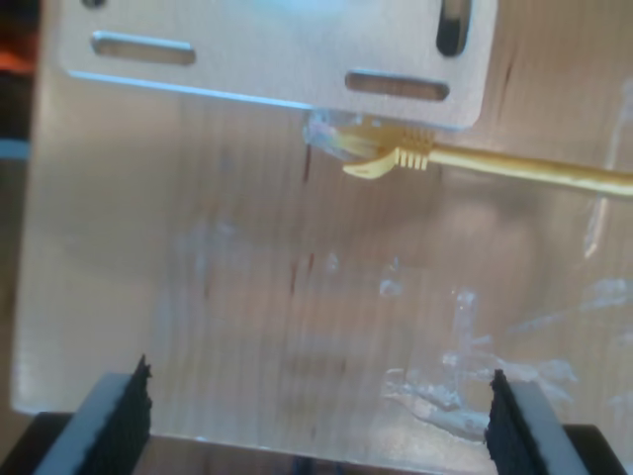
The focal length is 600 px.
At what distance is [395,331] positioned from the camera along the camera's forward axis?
19.3cm

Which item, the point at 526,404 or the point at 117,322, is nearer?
the point at 526,404

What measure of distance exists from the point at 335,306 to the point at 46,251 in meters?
0.093

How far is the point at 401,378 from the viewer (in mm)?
195

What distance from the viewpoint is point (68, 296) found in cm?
19.4

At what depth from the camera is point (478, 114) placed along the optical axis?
0.179 metres

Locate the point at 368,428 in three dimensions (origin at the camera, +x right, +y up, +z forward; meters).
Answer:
(0.015, -0.063, 0.197)

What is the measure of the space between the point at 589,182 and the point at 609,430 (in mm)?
81

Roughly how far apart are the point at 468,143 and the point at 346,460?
0.109 metres

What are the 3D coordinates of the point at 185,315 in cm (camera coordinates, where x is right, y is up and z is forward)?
(-4.4, -2.6, 19.4)

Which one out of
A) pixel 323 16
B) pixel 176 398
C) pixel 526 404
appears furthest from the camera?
pixel 176 398

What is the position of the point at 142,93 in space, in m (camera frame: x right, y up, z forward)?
(-0.055, 0.043, 0.184)

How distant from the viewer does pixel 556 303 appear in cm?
19.2

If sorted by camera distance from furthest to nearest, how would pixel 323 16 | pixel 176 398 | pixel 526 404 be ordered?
1. pixel 176 398
2. pixel 323 16
3. pixel 526 404

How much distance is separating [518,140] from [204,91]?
0.097 meters

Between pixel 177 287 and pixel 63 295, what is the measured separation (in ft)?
0.119

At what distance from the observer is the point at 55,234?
191 millimetres

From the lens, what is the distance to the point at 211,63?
0.177 meters

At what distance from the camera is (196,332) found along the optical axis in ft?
0.637

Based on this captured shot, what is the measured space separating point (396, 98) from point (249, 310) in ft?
0.263

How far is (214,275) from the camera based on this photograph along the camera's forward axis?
0.192 m

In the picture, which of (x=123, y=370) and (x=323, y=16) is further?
(x=123, y=370)
